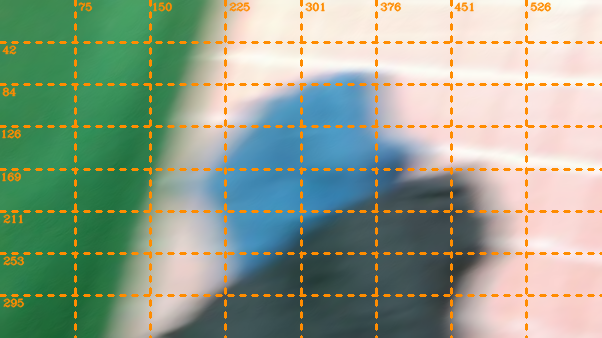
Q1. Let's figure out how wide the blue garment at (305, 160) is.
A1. 13.3 centimetres

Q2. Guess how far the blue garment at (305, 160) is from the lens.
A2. 49.7 centimetres

